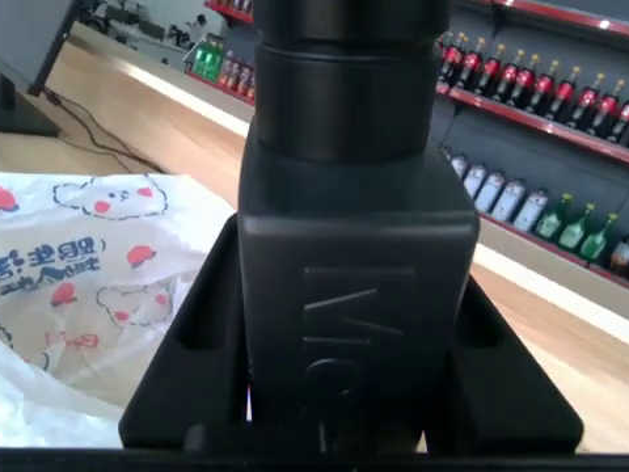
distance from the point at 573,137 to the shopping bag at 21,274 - 192.6 centimeters.
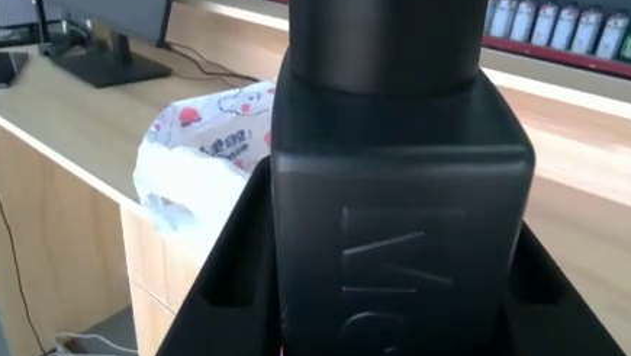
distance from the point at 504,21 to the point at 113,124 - 189.3 centimeters.
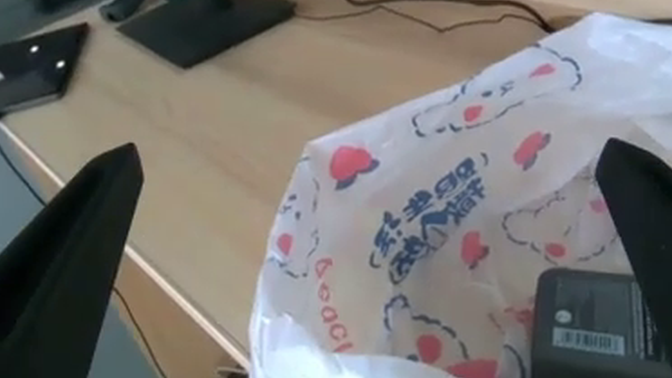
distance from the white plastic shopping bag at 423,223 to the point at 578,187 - 10.8 centimeters.
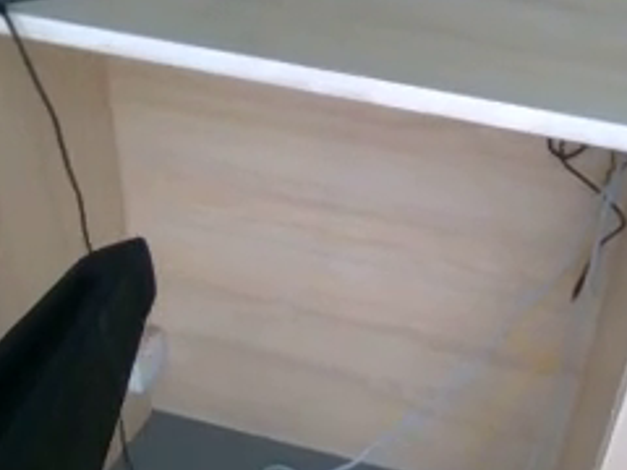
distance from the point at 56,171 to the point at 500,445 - 77.5 centimeters.
